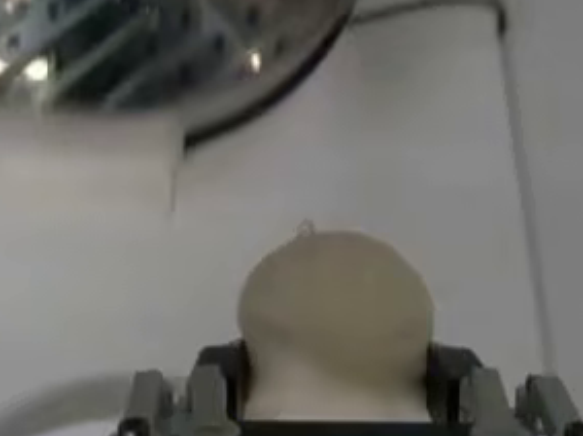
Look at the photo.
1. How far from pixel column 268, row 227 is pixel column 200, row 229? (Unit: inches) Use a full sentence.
The distance from pixel column 200, row 229 to pixel column 268, row 227 is 2.0 inches.
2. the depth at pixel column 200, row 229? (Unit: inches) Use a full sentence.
The distance from the camera to pixel column 200, row 229 is 19.7 inches.
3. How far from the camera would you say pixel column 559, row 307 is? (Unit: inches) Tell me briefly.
Pixel column 559, row 307 is at a depth of 21.0 inches.
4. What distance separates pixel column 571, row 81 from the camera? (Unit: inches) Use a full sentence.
Pixel column 571, row 81 appears at a camera distance of 22.9 inches.
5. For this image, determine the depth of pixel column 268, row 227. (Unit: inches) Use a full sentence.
From the viewpoint of this photo, pixel column 268, row 227 is 20.1 inches away.
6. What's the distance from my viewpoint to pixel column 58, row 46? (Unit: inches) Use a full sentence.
The distance between the lens and pixel column 58, row 46 is 14.3 inches.
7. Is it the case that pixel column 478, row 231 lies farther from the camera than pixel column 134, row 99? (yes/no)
yes
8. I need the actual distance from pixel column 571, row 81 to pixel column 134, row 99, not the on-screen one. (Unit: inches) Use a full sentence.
A straight line from pixel column 571, row 81 to pixel column 134, row 99 would be 15.7 inches long.
